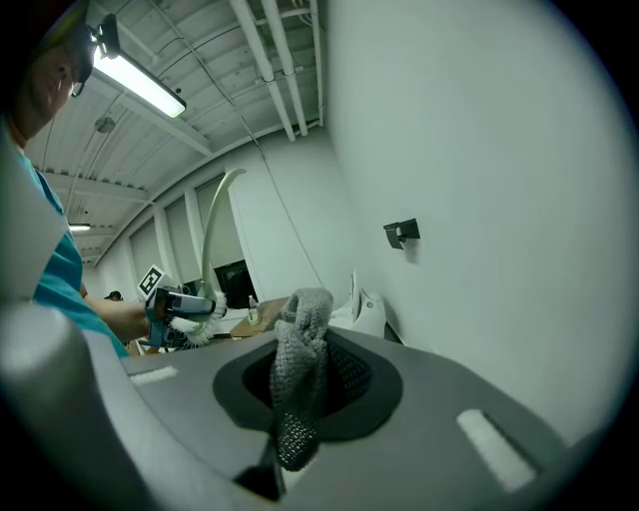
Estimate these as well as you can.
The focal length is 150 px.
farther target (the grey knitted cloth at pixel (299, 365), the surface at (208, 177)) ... surface at (208, 177)
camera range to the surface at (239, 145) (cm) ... 166.3
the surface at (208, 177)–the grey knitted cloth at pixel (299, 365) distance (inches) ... 110.2
